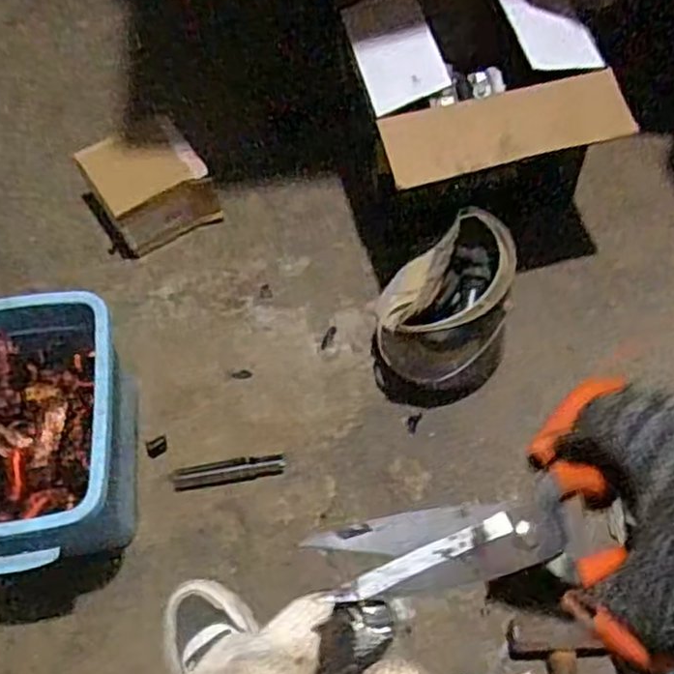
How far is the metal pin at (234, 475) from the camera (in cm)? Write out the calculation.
Edges: (169, 482), (286, 462)
Physical size: about 13.7 cm
Apparent size = sqrt((286 - 169)^2 + (482 - 462)^2) = 119 px
Focal length: about 730 px
Depth = focal length * physical size / apparent size = 730 * 13.7 / 119 = 84.0 cm
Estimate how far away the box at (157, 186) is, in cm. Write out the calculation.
Edges: (95, 212), (204, 163)
Physical size: about 15.6 cm
Apparent size = sqrt((204 - 95)^2 + (212 - 163)^2) = 120 px
Depth = focal length * physical size / apparent size = 730 * 15.6 / 120 = 94.9 cm
